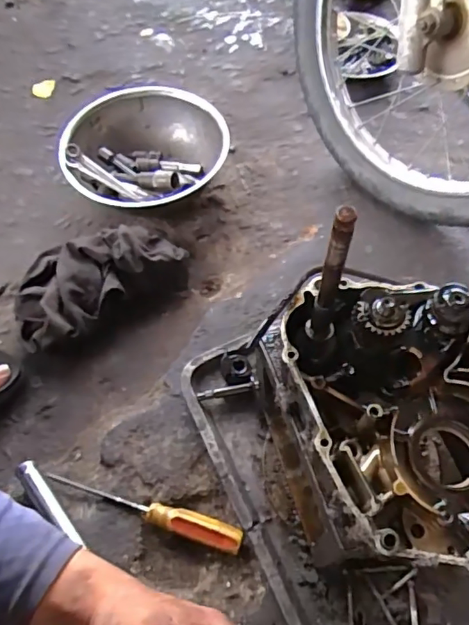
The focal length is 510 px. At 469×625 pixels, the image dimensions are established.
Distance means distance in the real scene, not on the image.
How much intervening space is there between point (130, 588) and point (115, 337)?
465 millimetres

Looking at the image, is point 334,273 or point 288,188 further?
point 288,188

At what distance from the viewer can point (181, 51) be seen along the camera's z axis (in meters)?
1.102

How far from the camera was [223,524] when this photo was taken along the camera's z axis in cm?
58.8

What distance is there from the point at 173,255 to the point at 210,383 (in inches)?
7.96

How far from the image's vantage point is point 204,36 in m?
1.123

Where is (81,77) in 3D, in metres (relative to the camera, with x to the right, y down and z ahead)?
(-0.302, -0.467, 1.059)

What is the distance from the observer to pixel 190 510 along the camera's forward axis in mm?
603

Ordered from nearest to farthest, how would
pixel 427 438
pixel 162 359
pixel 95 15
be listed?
pixel 427 438 < pixel 162 359 < pixel 95 15

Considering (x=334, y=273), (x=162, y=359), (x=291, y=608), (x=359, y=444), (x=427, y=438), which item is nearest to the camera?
(x=334, y=273)

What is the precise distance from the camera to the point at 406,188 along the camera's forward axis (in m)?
0.807

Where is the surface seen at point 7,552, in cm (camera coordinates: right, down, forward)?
(-15.5, 16.6, 35.7)

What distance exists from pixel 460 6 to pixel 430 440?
21.64 inches

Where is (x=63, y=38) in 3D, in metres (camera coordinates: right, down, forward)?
(-0.360, -0.581, 1.131)

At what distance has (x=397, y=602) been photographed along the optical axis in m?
0.536

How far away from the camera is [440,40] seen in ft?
2.144

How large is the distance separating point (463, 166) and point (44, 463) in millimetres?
840

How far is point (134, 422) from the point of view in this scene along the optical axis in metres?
0.669

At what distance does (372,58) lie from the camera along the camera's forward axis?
1012mm

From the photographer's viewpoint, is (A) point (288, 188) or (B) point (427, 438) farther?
(A) point (288, 188)

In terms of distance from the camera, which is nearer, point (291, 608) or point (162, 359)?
point (291, 608)

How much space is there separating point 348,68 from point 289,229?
1.378 ft

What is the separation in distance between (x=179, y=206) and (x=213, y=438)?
0.470 m
